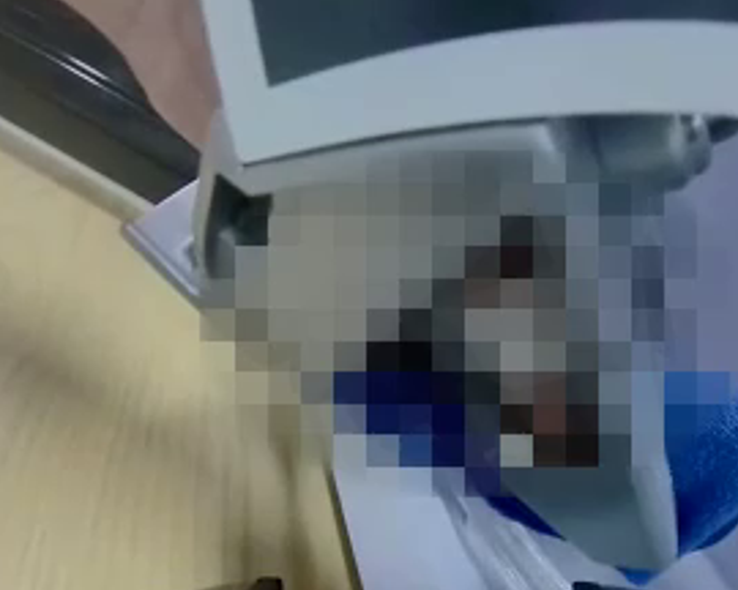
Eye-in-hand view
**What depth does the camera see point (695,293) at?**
The camera is 29.2 cm from point (695,293).

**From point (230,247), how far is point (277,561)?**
Estimated: 10.0 cm.

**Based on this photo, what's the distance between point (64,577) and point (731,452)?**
Close to 18.3 cm.

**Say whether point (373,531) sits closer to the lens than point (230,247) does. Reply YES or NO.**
NO.

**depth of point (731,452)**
Roughly 8.8 cm.

